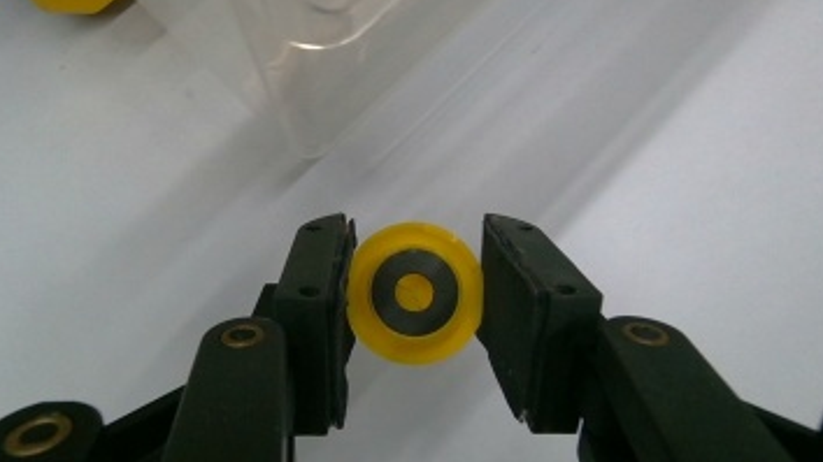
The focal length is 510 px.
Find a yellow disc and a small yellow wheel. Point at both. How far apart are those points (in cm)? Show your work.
Yellow disc: pixel (410, 240), depth ≈ 9.3 cm
Small yellow wheel: pixel (75, 3), depth ≈ 14.7 cm
Offset across the image ≈ 11.9 cm
Depth offset = 14.7 - 9.3 = 5.4 cm
Total distance = √(offset across the image² + depth offset²) = √(11.9² + 5.4²) = 13.1 cm
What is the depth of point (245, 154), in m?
0.153
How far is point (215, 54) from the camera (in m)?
0.159
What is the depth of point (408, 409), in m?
0.139
